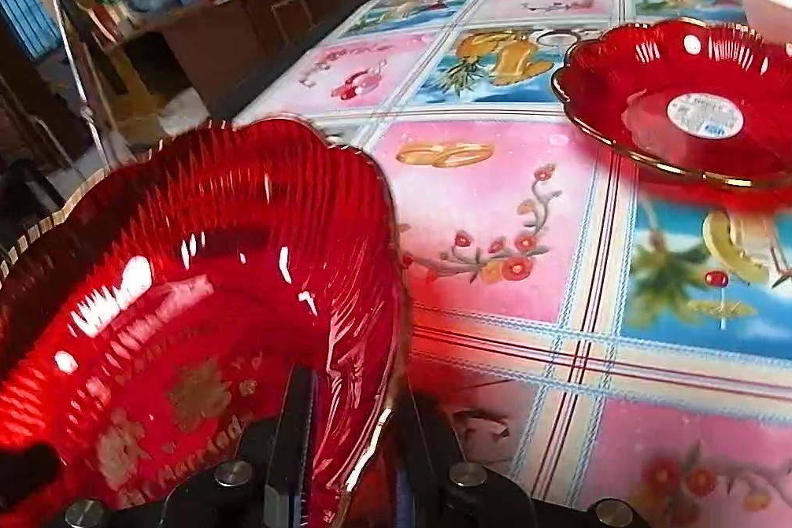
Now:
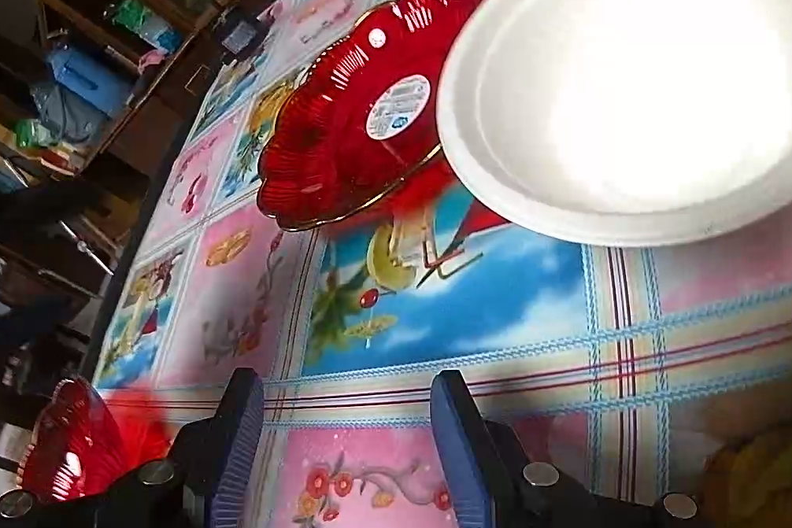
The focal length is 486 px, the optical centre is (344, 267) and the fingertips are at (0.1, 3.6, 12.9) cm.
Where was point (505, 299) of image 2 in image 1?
out of view
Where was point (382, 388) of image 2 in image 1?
[746, 377]
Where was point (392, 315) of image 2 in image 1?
[749, 305]
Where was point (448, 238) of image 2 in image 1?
out of view
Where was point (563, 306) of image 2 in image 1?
out of view
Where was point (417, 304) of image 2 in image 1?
[774, 303]
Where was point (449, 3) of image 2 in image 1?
[772, 57]
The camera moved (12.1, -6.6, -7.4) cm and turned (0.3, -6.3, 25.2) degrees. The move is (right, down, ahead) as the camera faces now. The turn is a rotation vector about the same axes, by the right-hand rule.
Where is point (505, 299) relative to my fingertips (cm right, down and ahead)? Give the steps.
Same point in image 1: out of view, so can't triangulate
Depth ≈ 14.6 cm
Right of the camera ≈ 5.0 cm
Down from the camera ≈ 1.0 cm
Offset = (right, down, depth) − fingertips = (5.0, 1.0, 14.6) − (0.1, 3.6, 12.9) = (4.9, -2.6, 1.7) cm
Between the fingers? no
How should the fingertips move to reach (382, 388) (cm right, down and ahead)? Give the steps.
Same point in image 1: (746, 377)
Lens distortion: too large to triangulate
Depth ≈ 16.5 cm
Right of the camera = (x − centre x) × depth / focal length = (382 − 344) × 16.5 / 486 = 1.3 cm
Down from the camera = (y − centre y) × depth / focal length = (388 − 267) × 16.5 / 486 = 4.1 cm
Offset = (right, down, depth) − fingertips = (1.3, 4.1, 16.5) − (0.1, 3.6, 12.9) = (1.2, 0.5, 3.6) cm
Between the fingers? no
